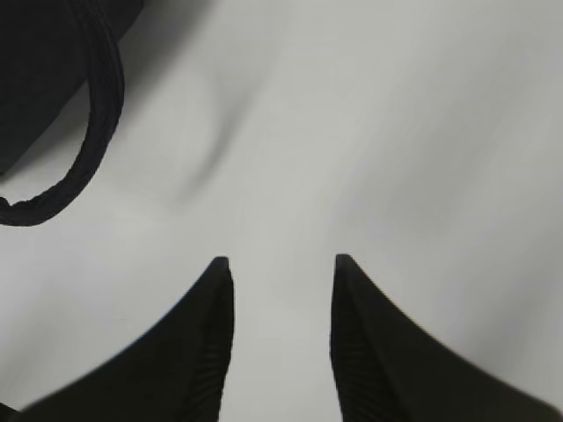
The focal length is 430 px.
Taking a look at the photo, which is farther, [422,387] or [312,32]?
[312,32]

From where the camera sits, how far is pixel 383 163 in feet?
1.137

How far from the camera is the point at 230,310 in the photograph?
110 millimetres

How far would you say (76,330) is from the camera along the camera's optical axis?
354 mm

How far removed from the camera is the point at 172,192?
1.134 feet

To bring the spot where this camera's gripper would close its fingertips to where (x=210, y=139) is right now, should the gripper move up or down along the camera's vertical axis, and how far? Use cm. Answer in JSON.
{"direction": "up", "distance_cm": 7.0}

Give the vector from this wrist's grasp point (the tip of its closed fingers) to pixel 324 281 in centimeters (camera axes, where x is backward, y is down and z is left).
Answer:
(-23.4, 4.6, -3.5)

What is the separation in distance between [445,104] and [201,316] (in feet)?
1.015

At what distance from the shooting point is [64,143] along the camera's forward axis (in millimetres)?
339

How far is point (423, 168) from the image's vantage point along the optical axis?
1.140ft

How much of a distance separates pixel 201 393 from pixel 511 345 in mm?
365

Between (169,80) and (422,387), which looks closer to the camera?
(422,387)

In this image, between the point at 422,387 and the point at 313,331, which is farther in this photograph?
the point at 313,331

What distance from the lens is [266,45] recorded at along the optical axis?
0.334m

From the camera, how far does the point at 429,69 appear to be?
339 mm

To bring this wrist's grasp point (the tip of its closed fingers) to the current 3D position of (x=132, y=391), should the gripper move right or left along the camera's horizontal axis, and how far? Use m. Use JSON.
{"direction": "left", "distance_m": 0.020}

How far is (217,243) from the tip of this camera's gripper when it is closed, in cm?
23.5

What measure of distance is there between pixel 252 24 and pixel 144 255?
201mm

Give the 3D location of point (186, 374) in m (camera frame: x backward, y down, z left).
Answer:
(-0.067, 0.028, 0.015)

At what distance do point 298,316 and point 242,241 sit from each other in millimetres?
78

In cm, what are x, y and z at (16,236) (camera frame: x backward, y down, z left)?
(-34.6, 3.3, 21.2)

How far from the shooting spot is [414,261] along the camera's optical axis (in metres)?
0.355

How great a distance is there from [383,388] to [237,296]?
297 mm

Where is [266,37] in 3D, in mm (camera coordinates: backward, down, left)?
(-334, -122, 13)
